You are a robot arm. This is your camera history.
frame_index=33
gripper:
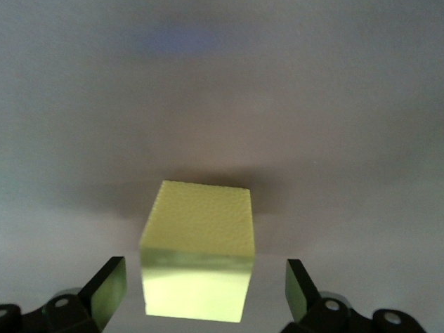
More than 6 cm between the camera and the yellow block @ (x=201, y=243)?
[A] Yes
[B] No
[A] Yes
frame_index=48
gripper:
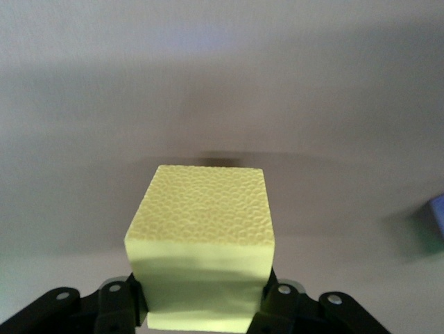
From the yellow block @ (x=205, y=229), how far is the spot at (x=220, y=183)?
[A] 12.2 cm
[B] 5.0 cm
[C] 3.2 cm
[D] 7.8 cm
[C] 3.2 cm
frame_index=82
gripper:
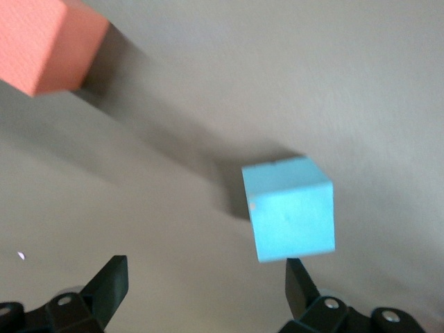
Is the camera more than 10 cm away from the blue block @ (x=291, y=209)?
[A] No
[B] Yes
[B] Yes
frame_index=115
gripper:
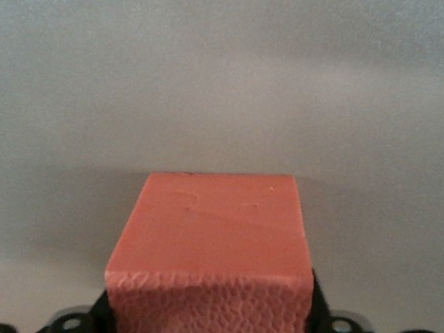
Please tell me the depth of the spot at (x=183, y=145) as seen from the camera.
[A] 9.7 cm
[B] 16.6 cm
[B] 16.6 cm
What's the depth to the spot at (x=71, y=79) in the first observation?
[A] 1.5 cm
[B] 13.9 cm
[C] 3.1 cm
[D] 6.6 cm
[B] 13.9 cm
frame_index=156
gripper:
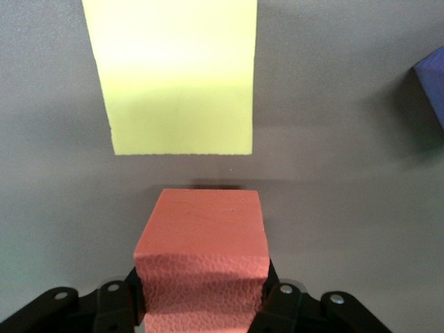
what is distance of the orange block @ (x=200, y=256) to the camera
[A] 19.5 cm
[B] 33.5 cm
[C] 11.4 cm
[C] 11.4 cm
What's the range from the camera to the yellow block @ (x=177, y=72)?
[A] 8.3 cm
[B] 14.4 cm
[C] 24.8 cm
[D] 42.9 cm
[B] 14.4 cm
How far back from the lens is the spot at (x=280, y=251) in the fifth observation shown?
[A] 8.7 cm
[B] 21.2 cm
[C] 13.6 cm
[B] 21.2 cm
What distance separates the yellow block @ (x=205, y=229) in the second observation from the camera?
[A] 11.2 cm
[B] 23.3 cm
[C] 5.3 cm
[A] 11.2 cm
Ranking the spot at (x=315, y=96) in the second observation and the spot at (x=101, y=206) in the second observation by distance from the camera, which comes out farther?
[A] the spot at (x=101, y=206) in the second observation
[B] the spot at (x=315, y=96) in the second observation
[A] the spot at (x=101, y=206) in the second observation
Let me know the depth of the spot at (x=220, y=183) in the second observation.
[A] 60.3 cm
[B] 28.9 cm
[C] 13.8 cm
[C] 13.8 cm
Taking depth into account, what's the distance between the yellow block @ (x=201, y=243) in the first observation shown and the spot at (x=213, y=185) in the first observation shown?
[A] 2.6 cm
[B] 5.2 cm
[B] 5.2 cm
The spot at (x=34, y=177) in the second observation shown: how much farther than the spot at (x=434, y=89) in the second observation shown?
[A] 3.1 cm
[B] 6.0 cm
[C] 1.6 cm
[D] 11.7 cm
[A] 3.1 cm
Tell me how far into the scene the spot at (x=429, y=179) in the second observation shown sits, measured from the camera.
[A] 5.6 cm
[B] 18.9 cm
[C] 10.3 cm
[B] 18.9 cm
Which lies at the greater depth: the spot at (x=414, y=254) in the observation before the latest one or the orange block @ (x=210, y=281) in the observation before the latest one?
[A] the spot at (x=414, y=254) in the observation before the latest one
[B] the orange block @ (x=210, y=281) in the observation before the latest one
[A] the spot at (x=414, y=254) in the observation before the latest one
